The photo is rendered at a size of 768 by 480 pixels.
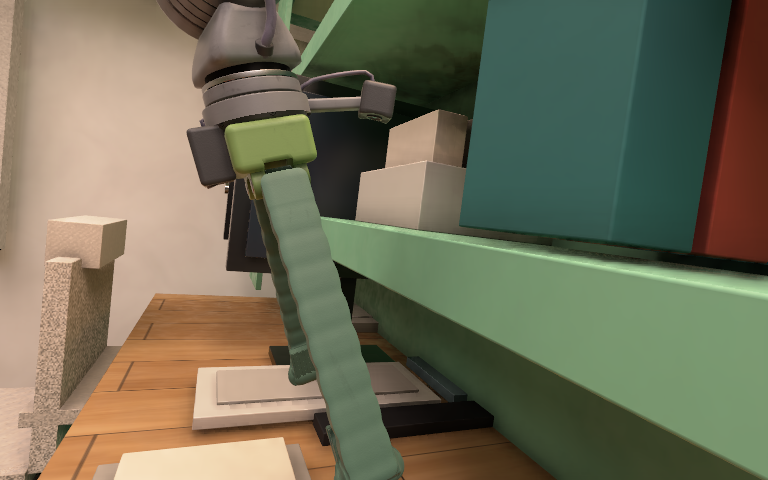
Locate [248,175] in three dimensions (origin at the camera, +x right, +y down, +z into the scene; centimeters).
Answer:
(-8.7, -4.2, 25.7)

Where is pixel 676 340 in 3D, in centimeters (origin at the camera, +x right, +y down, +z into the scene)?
(9.5, 3.3, 12.9)

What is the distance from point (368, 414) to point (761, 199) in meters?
0.30

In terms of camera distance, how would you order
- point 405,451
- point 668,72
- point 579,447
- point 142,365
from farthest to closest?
point 142,365 > point 405,451 > point 579,447 > point 668,72

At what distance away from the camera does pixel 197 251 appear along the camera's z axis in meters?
1.97

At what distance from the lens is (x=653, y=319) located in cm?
13.6

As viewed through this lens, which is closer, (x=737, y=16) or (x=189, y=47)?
(x=737, y=16)

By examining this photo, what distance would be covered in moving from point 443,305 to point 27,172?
2.12m

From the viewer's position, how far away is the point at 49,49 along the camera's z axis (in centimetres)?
167.4

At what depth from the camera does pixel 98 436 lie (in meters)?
0.52

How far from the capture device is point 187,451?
1.450 ft

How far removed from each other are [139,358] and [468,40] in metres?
0.83

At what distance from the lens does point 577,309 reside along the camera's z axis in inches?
6.48

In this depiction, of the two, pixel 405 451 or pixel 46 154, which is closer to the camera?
pixel 405 451

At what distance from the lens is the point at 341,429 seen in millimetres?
224

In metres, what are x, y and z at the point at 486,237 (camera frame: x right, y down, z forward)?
(0.142, -0.003, 0.554)

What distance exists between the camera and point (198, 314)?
1128 mm

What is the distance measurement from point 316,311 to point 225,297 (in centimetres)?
125.0

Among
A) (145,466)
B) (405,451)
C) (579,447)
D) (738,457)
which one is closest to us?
(738,457)

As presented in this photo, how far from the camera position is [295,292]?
232mm

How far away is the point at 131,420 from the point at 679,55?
28.63 inches

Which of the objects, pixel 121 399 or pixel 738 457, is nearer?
pixel 738 457

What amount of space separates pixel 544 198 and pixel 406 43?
46.9 cm
